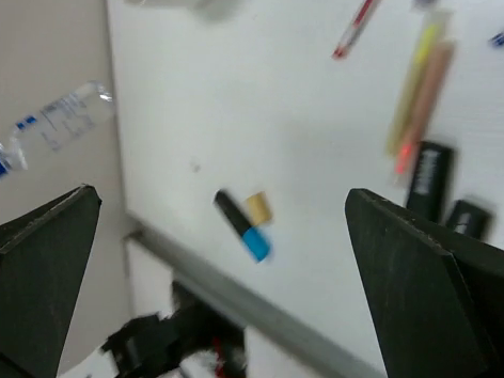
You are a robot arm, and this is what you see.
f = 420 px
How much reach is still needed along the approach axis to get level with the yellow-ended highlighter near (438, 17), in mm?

~174 millimeters

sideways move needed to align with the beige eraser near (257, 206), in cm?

4.2 centimeters to the right

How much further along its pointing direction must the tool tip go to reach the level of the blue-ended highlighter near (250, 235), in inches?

~6.2 inches

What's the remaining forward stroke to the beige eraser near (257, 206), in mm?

~174 millimeters

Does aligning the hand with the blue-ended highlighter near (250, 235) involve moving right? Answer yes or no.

Yes

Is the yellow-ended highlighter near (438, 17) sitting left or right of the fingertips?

Right

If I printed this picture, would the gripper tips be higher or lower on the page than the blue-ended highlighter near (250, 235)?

Higher

